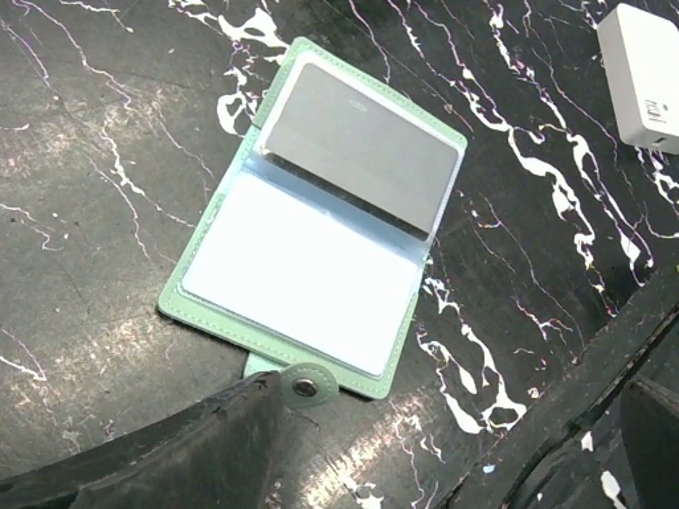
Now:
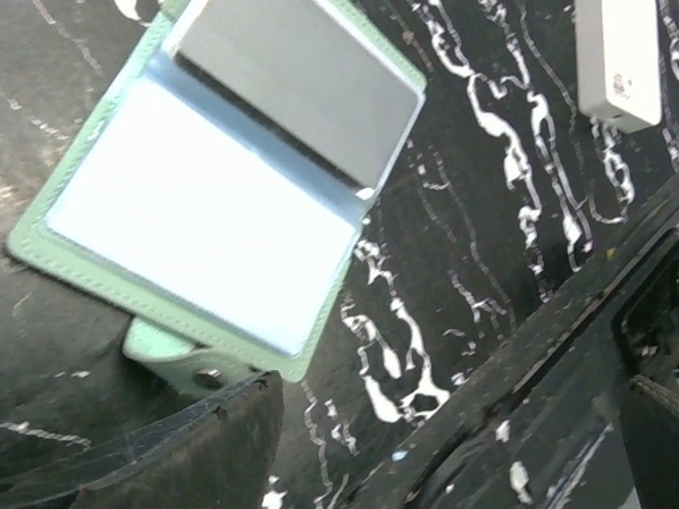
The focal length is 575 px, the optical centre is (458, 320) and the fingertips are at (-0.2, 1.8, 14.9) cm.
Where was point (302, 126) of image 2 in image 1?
[364, 189]
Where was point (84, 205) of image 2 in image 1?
[207, 270]
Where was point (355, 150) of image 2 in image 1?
[409, 202]
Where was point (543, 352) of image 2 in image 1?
[622, 366]
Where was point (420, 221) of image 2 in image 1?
[478, 256]
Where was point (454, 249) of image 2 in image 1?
[514, 277]
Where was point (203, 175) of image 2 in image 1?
[291, 238]
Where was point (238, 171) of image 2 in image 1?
[319, 233]
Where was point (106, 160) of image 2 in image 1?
[221, 236]
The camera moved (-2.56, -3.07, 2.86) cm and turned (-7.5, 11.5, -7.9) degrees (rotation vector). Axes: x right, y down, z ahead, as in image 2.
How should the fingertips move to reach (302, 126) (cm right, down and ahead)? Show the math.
In image 1: (364, 189)
Lens distortion: small
Without the rotation = (364, 189) rotated by (7.5, -11.5, 7.9) degrees = (260, 76)
Disparity in y = 76 - 126 = -50 px
Pixels from centre = 76 - 320 = -244 px
Depth = (focal length × move down - pixels from centre × move ahead) / disparity = (575 × (-3.07) - (-244) × 2.86) / (-50) = (-1765.25 - (-697.84)) / (-50) = -1067.41 / (-50) = 21.3 cm
Right of the camera = (x - centre x) × depth / focal length = (302 - 458) × 21.3 / 575 = -5.8 cm
Down from the camera = (y - centre y) × depth / focal length = (126 - 320) × 21.3 / 575 = -7.2 cm
Offset = (right, down, depth) - fingertips = (-5.8, -7.2, 21.3) - (-0.2, 1.8, 14.9) = (-5.6, -9.0, 6.4) cm
Is that point where the fingertips would close? no
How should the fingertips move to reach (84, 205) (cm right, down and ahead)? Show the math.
In image 1: (207, 270)
Lens distortion: small
Without the rotation = (207, 270) rotated by (7.5, -11.5, 7.9) degrees = (62, 134)
Disparity in y = 134 - 205 = -71 px
Pixels from centre = 134 - 320 = -186 px
Depth = (focal length × move down - pixels from centre × move ahead) / disparity = (575 × (-3.07) - (-186) × 2.86) / (-71) = (-1765.25 - (-531.96)) / (-71) = -1233.29 / (-71) = 17.4 cm
Right of the camera ≈ -11.5 cm
Down from the camera ≈ -3.5 cm
Offset = (right, down, depth) - fingertips = (-11.5, -3.5, 17.4) - (-0.2, 1.8, 14.9) = (-11.3, -5.3, 2.5) cm
Is that point where the fingertips would close? no
